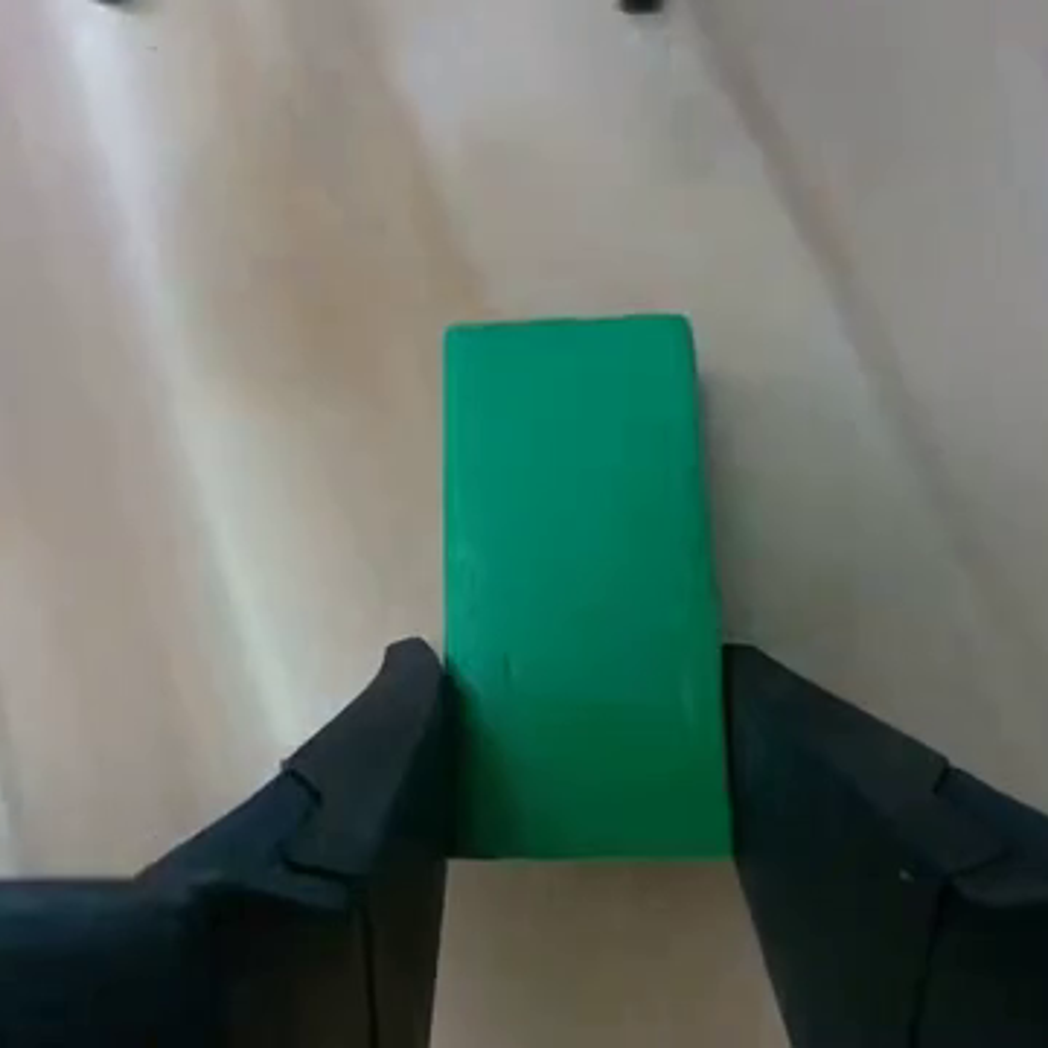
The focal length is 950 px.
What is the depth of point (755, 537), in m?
0.12
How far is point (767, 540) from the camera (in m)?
0.12
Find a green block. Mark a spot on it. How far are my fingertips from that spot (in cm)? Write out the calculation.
Where the fingertips would meet: at (579, 698), depth ≈ 11.0 cm
Green block: at (583, 621), depth ≈ 9.6 cm
Ahead = object depth - fingertip depth = 9.6 - 11.0 = -1.4 cm
Right of the fingertips ≈ -0.1 cm
Down from the fingertips ≈ -1.0 cm
Distance = √(ahead² + right² + down²) = √((-1.4)² + (-0.1)² + (-1.0)²) = 1.7 cm
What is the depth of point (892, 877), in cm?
6.5
